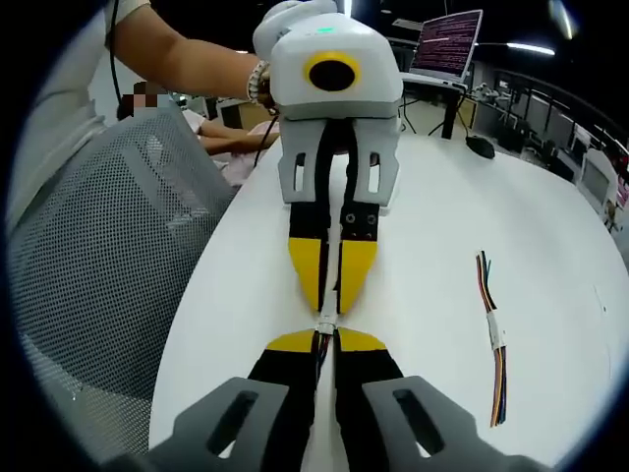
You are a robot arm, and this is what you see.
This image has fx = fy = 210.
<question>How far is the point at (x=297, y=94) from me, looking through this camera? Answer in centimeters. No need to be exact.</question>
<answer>roughly 10 cm</answer>
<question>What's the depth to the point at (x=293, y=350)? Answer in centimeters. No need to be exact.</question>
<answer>roughly 8 cm</answer>
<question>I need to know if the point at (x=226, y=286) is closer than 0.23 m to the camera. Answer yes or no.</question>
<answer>yes</answer>
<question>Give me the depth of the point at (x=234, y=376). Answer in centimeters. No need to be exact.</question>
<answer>roughly 11 cm</answer>
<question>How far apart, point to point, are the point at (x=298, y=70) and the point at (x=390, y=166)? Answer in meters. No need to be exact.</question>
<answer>roughly 0.08 m</answer>
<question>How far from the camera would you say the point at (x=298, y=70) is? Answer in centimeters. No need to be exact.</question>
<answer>roughly 8 cm</answer>
